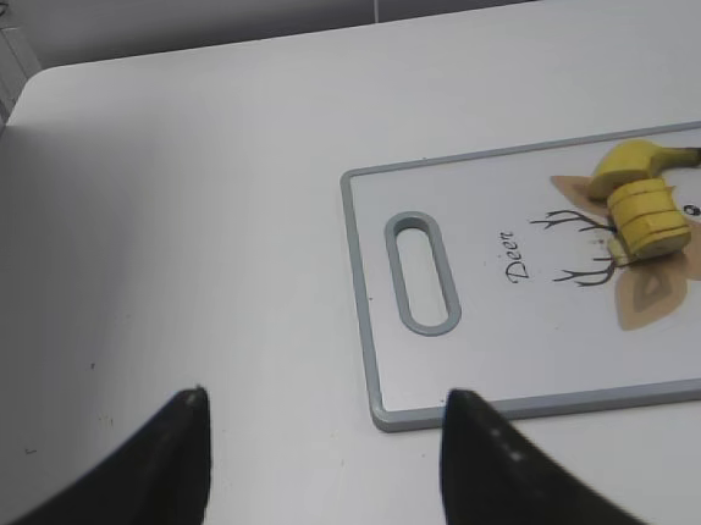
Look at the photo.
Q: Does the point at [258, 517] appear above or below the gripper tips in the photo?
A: below
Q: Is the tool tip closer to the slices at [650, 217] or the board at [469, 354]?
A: the board
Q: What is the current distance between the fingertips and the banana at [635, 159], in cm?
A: 38.7 cm
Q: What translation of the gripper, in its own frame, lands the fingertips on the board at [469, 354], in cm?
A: right: 9.2 cm, down: 10.2 cm, forward: 22.8 cm
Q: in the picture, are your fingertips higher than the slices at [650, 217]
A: no
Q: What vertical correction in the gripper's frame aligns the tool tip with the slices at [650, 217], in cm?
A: down: 2.8 cm
